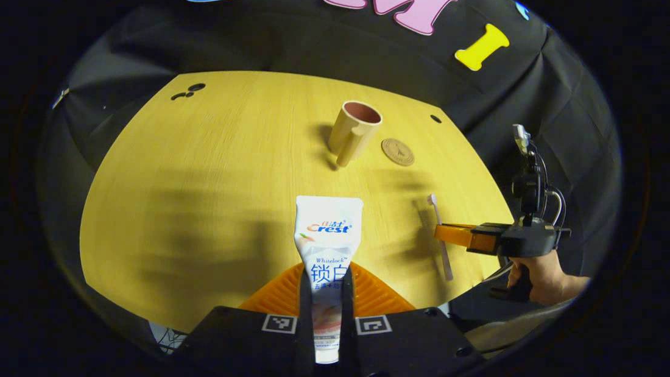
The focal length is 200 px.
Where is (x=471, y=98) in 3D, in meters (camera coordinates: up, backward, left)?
(0.447, -0.622, -0.616)

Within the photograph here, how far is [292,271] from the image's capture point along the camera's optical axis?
12.6cm

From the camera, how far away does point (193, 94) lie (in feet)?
1.156

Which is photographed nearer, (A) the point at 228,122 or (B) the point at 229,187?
(B) the point at 229,187

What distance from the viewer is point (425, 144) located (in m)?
0.512

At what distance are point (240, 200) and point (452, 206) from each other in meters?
0.439

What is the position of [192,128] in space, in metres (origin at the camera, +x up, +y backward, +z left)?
(0.137, -0.300, 0.286)

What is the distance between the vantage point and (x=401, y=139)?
0.481 meters

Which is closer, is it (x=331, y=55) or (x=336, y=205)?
(x=336, y=205)

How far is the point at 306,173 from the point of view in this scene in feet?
1.076

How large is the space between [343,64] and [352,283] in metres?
0.657

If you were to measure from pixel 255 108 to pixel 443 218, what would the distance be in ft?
1.633

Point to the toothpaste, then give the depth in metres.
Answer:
(327,243), 0.127 metres

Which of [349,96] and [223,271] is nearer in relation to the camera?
[223,271]

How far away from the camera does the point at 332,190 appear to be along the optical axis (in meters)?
0.325

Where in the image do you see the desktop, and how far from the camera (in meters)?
[214,159], 0.284 meters

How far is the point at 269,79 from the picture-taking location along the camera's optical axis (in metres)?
0.474

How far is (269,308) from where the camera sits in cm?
7.9

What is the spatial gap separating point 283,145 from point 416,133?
402 millimetres
